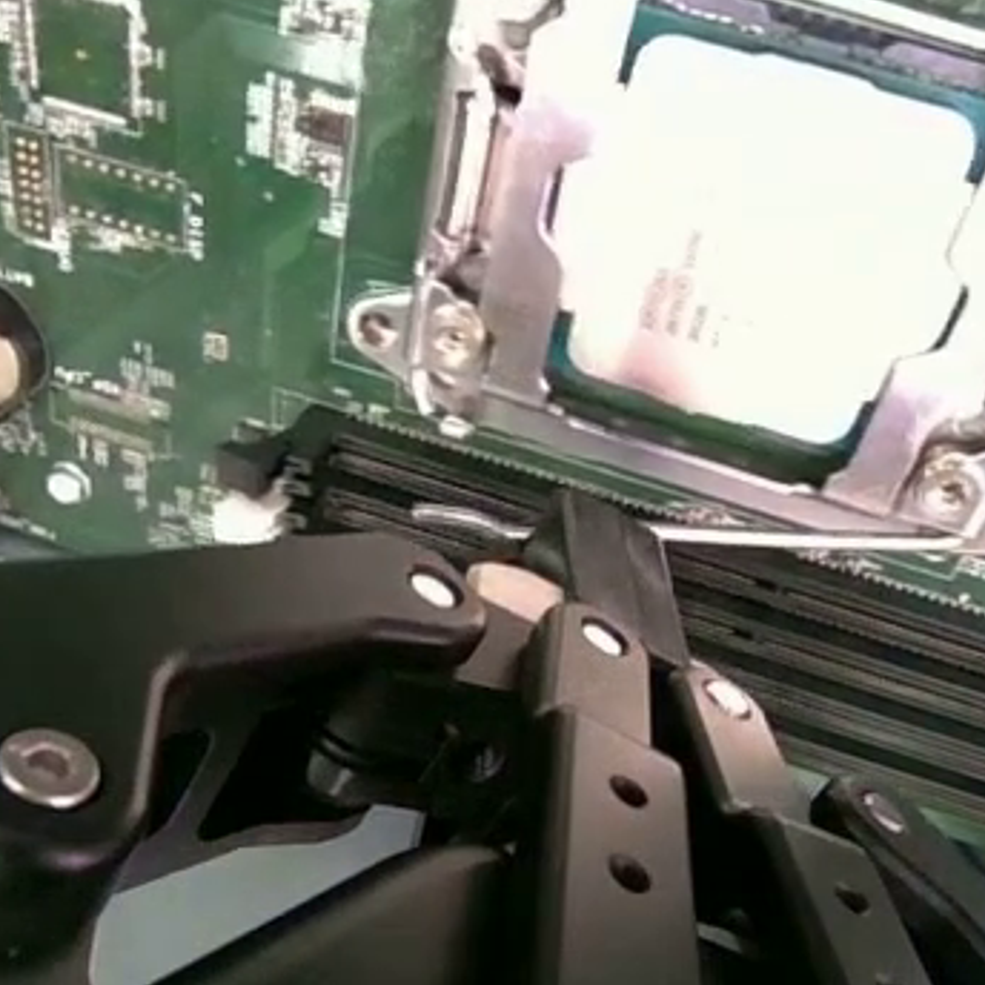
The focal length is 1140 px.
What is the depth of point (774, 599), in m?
0.175
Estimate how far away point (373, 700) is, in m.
0.107
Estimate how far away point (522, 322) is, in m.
0.151
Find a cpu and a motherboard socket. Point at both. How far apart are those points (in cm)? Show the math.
Cpu: pixel (768, 224), depth: about 13.4 cm
Motherboard socket: pixel (459, 216), depth: about 14.5 cm
Gap across the image: about 3.7 cm
Depth gap = 14.5 - 13.4 = 1.1 cm
Distance = sqrt(gap across the image^2 + depth gap^2) = sqrt(3.7^2 + 1.1^2) = 3.9 cm
